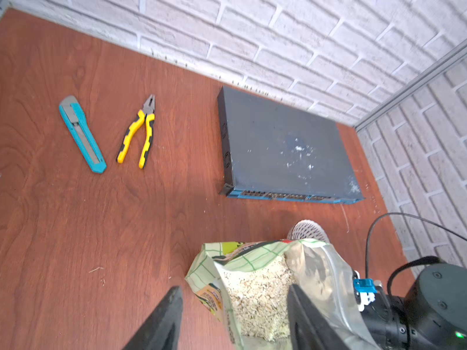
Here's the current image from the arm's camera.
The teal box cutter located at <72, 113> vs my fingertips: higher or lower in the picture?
higher
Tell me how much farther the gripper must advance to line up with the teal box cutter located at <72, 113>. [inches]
12.4
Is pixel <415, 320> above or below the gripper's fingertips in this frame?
below
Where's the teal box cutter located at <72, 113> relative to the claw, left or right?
left
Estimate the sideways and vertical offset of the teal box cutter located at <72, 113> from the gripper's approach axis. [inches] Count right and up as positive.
(-11.9, 1.1)
